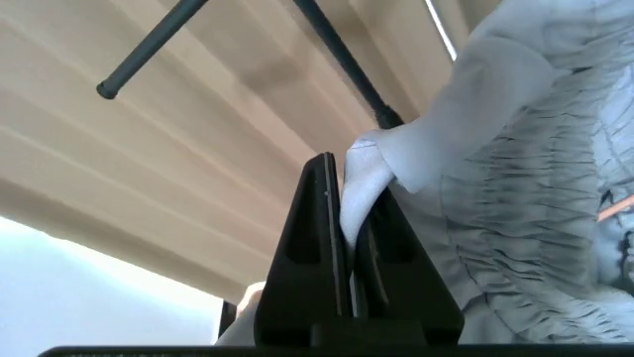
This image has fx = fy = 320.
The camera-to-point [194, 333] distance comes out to 1380 mm.
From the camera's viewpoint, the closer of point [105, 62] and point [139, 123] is point [105, 62].
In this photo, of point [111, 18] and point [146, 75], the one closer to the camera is point [111, 18].
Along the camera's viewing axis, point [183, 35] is 542 mm out.
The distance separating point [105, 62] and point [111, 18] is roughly 93 mm.
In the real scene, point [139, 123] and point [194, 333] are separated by 1072 mm, point to point.
